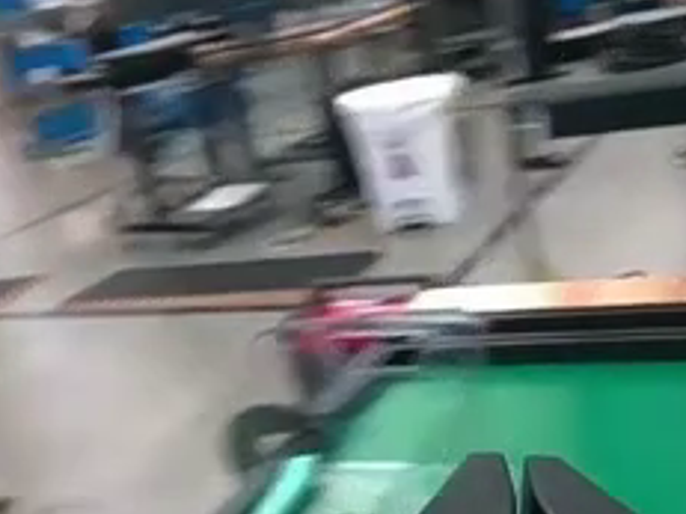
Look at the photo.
what is distance of point x=491, y=257 to the camera
A rough figure will do.
Answer:
12 ft
Straight-line distance, point x=675, y=245 to point x=571, y=378? A rough figure will do.
Answer:
9 ft
Work out how far point x=443, y=135 is from the camera's viewpoint. A rough figure will do.
Answer:
13 ft
Between point x=556, y=87 and point x=354, y=277, how far is it? A rough figure will do.
Answer:
9 ft
Could you estimate how far point x=354, y=277 is from the camera? A rough figure will do.
Answer:
12 ft
distance camera point x=675, y=245
A rough figure will do.
Answer:
11 ft
Under 4 ft from the camera, point x=521, y=358?
Answer:
yep
Range to point x=556, y=87? A rough figure will do.
Answer:
4 ft
